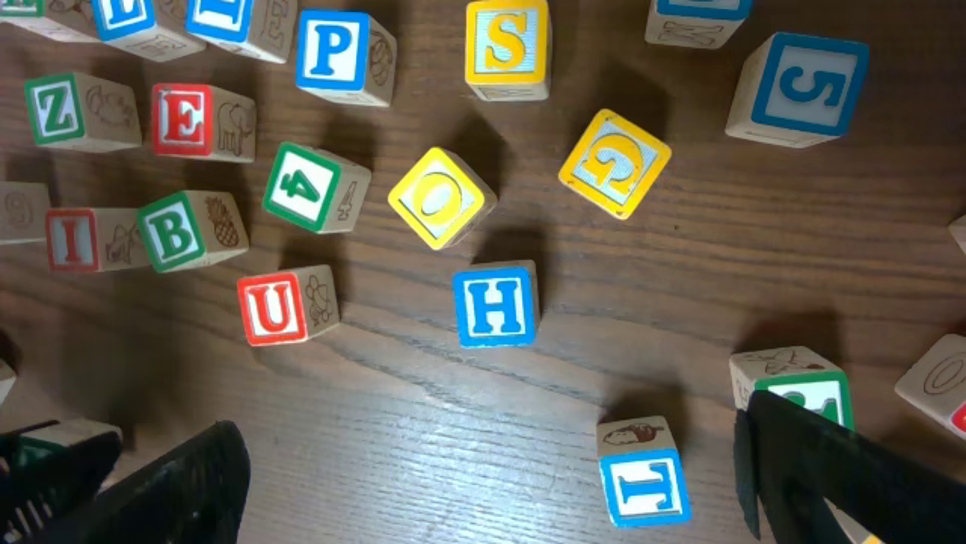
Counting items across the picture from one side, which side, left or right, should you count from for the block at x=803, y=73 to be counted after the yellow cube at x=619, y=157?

left

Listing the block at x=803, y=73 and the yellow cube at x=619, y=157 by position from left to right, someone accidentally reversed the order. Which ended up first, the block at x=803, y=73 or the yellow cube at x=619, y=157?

the block

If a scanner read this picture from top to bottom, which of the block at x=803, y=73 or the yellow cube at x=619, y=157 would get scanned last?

the yellow cube

